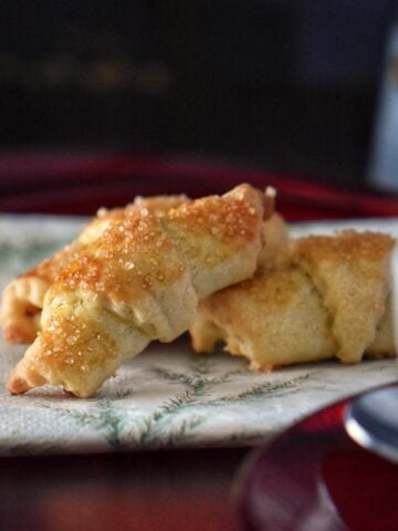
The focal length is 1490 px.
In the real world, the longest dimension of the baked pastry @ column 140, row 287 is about 7.0 cm.
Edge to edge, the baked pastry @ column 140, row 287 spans 2.7 cm.
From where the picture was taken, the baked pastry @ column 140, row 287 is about 31.6 cm away.
